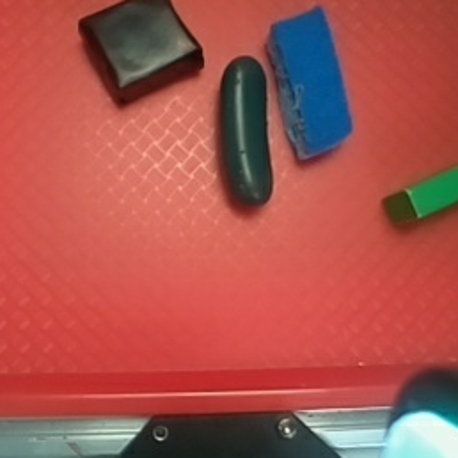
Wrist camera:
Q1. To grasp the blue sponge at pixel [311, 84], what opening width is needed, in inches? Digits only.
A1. 1.3

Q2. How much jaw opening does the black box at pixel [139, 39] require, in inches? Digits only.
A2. 1.9

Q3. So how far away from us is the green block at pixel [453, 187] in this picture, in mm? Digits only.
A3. 277

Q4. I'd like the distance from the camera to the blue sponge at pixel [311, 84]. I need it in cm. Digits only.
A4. 28.6

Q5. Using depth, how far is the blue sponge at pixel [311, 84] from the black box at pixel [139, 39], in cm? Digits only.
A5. 8.8

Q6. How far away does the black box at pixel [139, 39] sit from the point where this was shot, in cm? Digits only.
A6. 28.9

